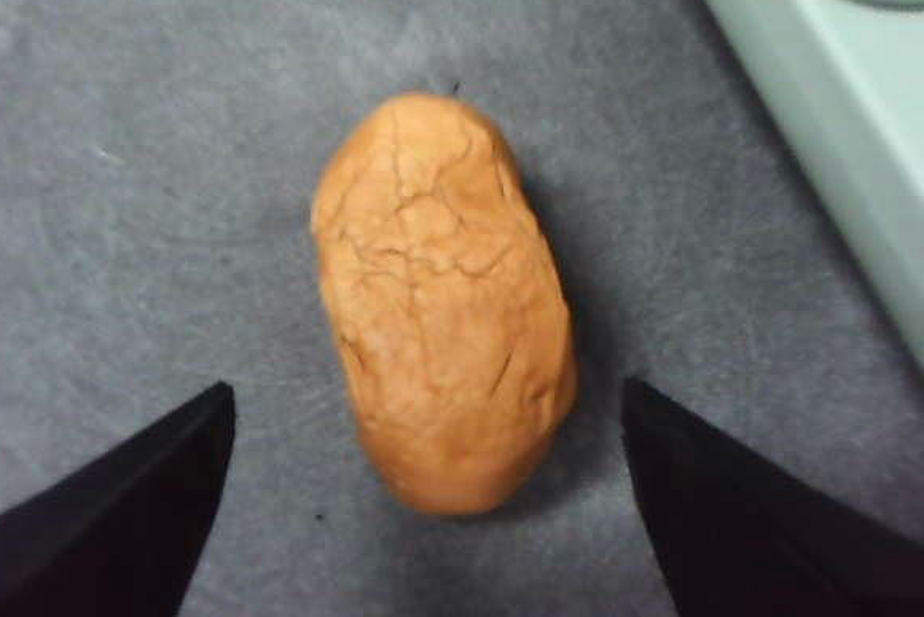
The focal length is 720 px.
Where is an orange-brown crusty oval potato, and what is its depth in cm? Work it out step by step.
Pixel: (442, 298)
Edge pixels: (390, 97), (498, 504)
Size in pixels = sqrt((498 - 390)^2 + (504 - 97)^2) = 421 px
Physical size: about 8.8 cm
Depth = focal length * physical size / size in pixels = 720 * 8.8 / 421 = 15.0 cm
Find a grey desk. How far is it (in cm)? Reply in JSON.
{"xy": [144, 93], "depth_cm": 21.0}
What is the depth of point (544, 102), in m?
0.205
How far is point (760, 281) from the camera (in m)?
0.184
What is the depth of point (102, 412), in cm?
17.8
